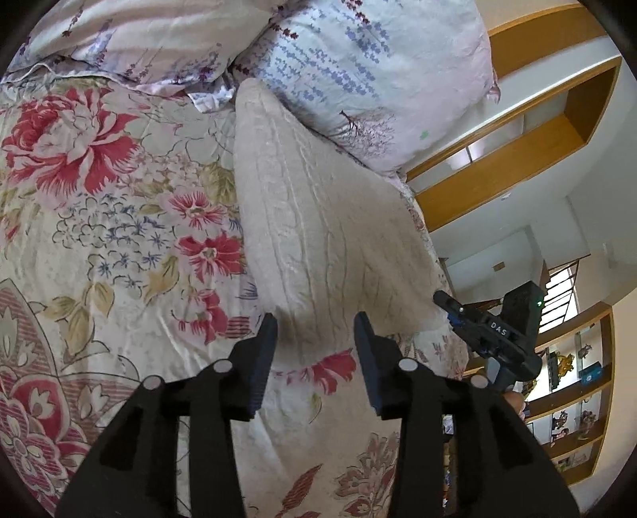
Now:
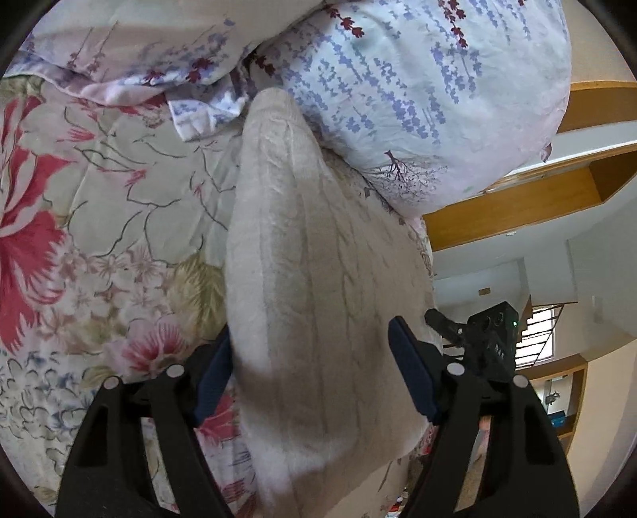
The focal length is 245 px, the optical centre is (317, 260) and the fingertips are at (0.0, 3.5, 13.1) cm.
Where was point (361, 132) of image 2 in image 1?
[315, 100]
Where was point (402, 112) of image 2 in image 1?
[340, 79]
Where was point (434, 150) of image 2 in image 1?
[376, 102]
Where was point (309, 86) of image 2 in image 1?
[272, 75]
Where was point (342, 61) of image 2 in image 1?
[289, 56]
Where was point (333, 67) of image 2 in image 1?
[284, 61]
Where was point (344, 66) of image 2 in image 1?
[291, 58]
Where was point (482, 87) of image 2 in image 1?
[395, 47]
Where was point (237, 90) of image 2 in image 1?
[228, 85]
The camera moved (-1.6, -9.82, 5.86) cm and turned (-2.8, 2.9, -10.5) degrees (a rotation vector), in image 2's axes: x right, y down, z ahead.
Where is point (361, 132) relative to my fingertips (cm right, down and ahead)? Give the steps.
Match in image 1: (315, 100)
Lens distortion: too large to triangulate
Depth by eye ≈ 19.3 cm
Right of the camera ≈ 3.9 cm
Down from the camera ≈ -11.3 cm
Offset = (right, down, depth) − fingertips = (3.9, -11.3, 19.3) − (0.0, 3.5, 13.1) = (3.9, -14.8, 6.2) cm
If I closed now, would that point be between the fingertips? no
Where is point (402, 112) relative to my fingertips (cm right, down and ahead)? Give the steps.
Match in image 1: (340, 79)
Lens distortion: too large to triangulate
Depth by eye ≈ 17.4 cm
Right of the camera ≈ 7.4 cm
Down from the camera ≈ -12.7 cm
Offset = (right, down, depth) − fingertips = (7.4, -12.7, 17.4) − (0.0, 3.5, 13.1) = (7.4, -16.2, 4.3) cm
If I closed now, would that point be between the fingertips? no
